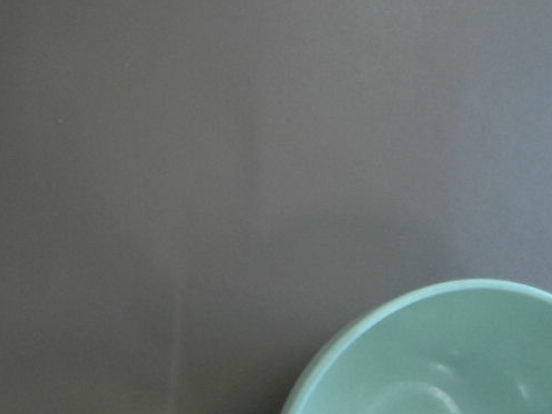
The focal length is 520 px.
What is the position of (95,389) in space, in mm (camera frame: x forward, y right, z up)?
(189, -66, -67)

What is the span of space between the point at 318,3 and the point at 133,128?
9.6 centimetres

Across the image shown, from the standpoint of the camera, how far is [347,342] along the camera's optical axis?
0.16 metres

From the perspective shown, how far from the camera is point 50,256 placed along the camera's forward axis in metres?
0.19

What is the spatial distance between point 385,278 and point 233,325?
0.07 metres

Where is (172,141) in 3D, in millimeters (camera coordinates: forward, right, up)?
(205, -41, 26)

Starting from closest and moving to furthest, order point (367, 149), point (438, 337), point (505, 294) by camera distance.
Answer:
point (505, 294)
point (438, 337)
point (367, 149)

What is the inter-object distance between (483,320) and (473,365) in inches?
1.13

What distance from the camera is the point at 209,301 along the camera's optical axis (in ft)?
0.66

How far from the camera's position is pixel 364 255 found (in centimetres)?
21.5

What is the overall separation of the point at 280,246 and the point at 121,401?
3.25 inches

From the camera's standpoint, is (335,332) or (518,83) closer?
(335,332)

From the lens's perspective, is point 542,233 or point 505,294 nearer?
point 505,294

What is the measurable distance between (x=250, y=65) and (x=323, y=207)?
0.217 ft

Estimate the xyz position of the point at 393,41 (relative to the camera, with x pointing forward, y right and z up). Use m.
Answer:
(0.230, 0.052, 0.073)

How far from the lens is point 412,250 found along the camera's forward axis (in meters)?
0.22

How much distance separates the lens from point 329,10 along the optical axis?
0.740 ft

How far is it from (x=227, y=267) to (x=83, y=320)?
57mm

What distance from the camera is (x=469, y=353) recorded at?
7.66 inches

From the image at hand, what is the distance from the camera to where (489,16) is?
0.24 meters

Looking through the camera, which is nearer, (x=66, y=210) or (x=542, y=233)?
(x=66, y=210)

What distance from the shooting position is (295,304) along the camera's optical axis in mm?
207

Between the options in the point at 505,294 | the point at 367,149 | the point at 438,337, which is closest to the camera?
the point at 505,294
